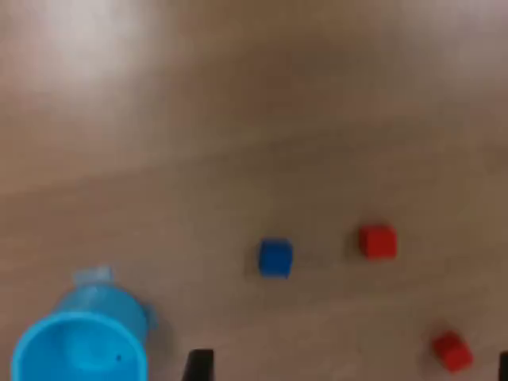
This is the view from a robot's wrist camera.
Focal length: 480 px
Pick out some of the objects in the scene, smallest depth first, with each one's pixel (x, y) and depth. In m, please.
1. blue cube: [275, 255], 0.415 m
2. red cube: [376, 242], 0.422 m
3. light blue cup: [99, 332], 0.436 m
4. red cube: [453, 353], 0.452 m

